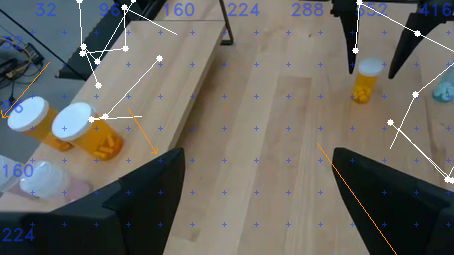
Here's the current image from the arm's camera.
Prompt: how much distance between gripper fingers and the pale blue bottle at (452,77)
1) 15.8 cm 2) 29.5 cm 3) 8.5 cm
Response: 2

